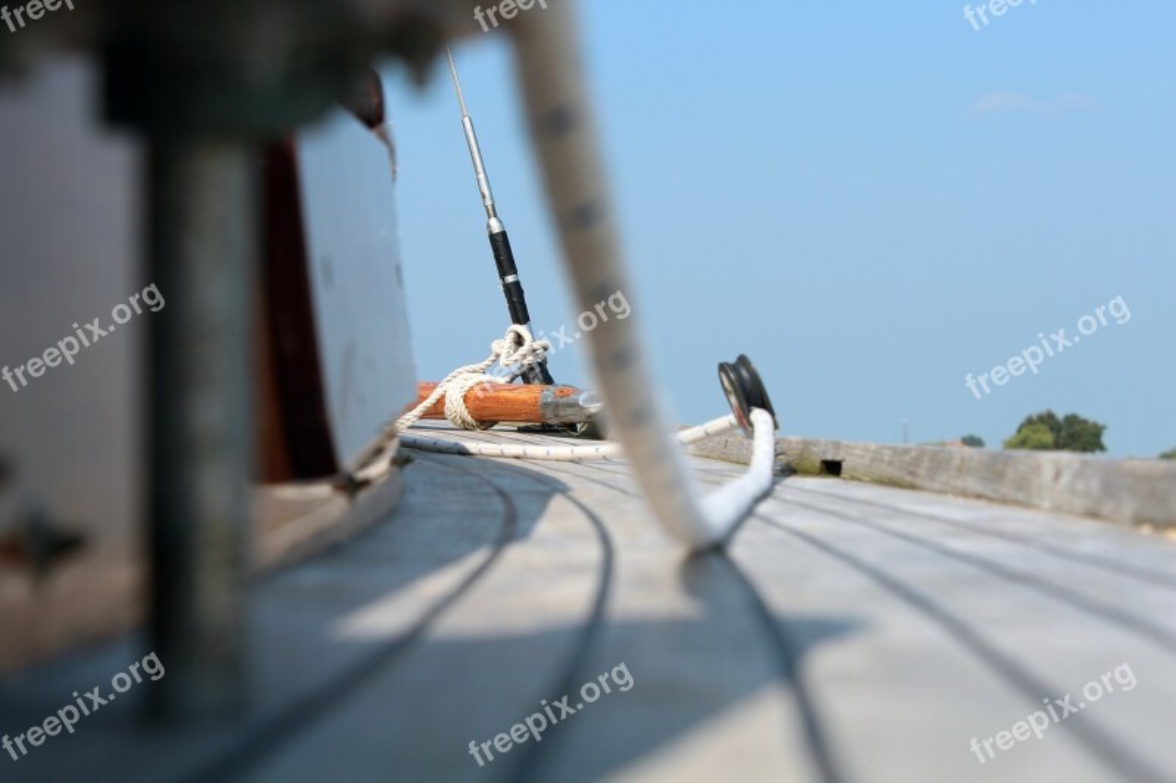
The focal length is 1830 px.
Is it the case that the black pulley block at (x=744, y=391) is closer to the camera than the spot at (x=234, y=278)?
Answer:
No.
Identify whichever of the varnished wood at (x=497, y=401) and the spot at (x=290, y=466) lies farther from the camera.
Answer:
The varnished wood at (x=497, y=401).
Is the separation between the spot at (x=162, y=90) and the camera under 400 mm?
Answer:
No.
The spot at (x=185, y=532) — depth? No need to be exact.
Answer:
About 86 cm.
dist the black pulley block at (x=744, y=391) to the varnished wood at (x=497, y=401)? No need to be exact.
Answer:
About 67 cm.
